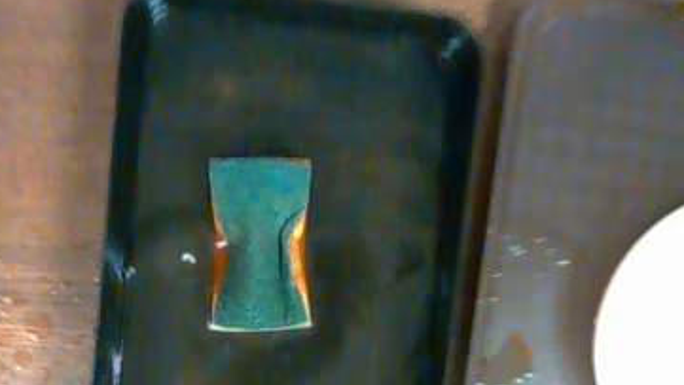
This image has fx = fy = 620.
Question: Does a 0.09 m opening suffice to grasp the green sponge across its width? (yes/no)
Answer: yes

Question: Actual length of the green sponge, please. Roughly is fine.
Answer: I'd say 0.09 m.

